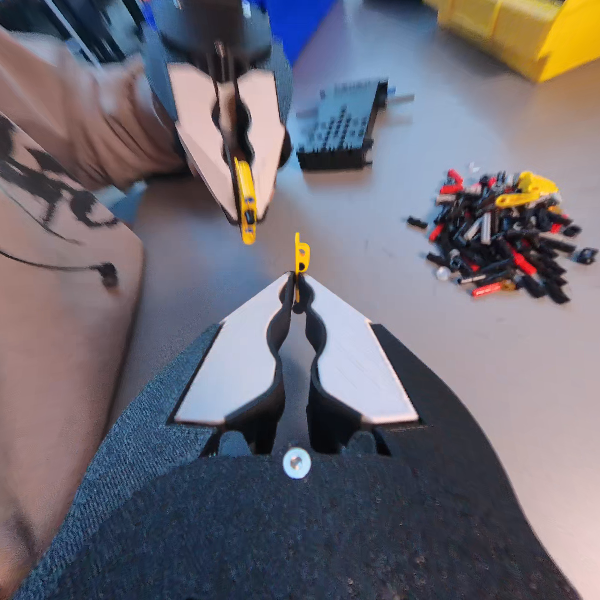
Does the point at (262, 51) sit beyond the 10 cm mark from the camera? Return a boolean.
true
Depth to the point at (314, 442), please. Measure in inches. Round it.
6 in
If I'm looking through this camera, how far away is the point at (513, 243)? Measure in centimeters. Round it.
16 cm
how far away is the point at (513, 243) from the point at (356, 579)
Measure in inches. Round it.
8 in
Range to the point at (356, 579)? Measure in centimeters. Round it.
4 cm
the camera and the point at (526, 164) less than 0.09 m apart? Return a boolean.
false
